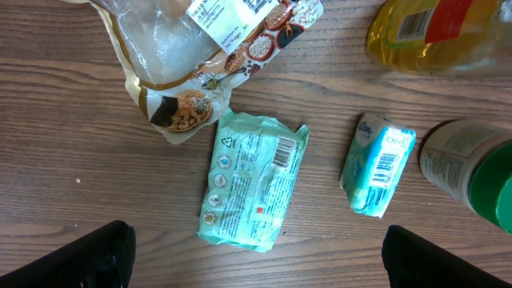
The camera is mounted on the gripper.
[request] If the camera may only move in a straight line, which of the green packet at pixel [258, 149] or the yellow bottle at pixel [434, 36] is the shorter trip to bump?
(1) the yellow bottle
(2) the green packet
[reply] 1
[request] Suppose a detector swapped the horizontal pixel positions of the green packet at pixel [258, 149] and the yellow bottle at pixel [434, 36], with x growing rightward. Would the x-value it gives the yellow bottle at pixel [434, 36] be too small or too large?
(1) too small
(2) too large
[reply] 1
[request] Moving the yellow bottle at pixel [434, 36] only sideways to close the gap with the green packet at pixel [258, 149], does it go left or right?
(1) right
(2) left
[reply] 2
